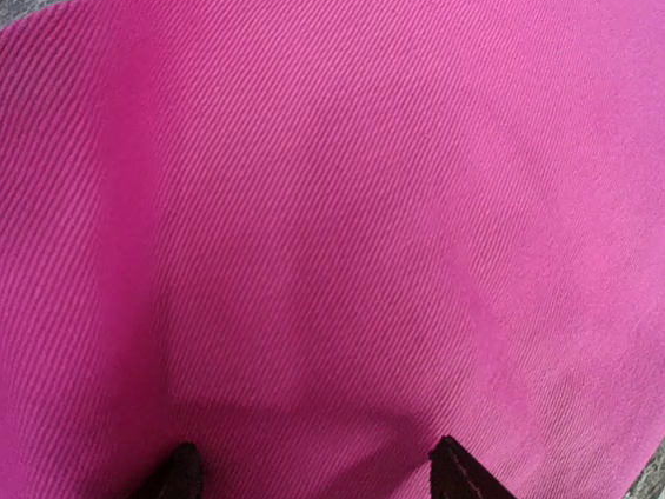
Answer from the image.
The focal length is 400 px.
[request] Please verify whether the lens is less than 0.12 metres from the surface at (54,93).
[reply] Yep.
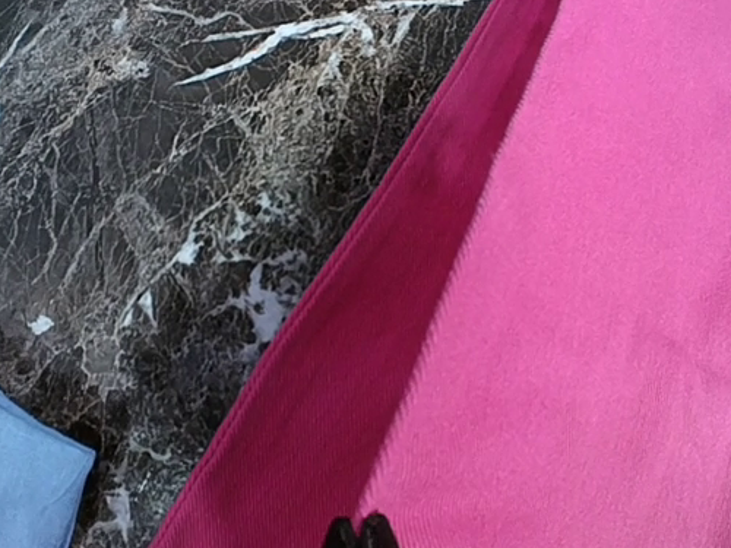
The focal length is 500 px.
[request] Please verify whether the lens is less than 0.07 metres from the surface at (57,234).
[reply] Nope.
